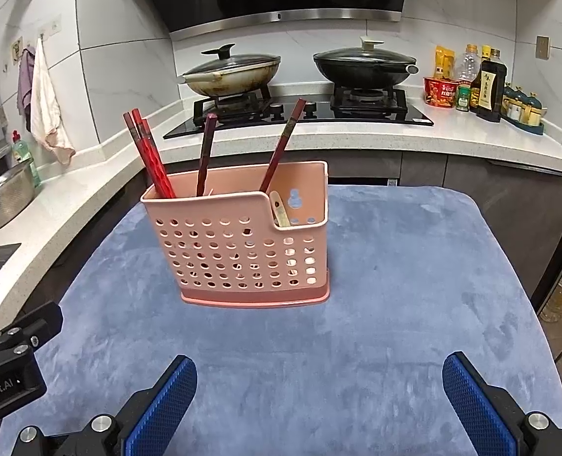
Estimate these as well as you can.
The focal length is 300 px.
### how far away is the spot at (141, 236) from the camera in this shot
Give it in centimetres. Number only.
51.1

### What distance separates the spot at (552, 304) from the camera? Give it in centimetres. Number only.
94.6

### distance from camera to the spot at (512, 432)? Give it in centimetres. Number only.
4.9

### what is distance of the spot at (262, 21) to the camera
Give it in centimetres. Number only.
97.7

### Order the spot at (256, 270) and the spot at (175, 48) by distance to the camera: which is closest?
spot at (256, 270)

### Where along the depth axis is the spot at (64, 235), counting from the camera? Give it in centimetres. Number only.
49.2

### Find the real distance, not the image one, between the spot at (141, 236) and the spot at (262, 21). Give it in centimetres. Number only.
94.3

